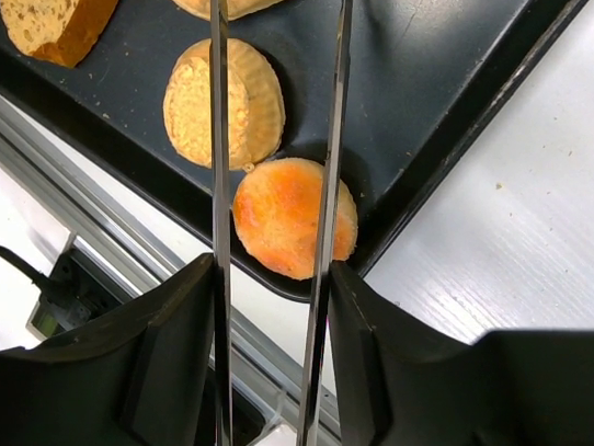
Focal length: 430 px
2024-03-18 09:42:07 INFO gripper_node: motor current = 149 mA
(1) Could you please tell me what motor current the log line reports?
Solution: The log line reports a motor current of 149 mA.
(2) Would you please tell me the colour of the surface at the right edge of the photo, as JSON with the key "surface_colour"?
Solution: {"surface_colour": "white"}
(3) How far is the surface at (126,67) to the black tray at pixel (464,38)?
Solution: About 18.8 cm.
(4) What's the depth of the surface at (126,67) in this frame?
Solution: About 25.3 cm.
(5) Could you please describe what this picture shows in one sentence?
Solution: A gripper with two long, thin metal fingers is held over a dark tray with several pieces of bread on it, on a white surface.
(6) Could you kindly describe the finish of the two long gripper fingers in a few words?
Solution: Smooth, shiny and metallic
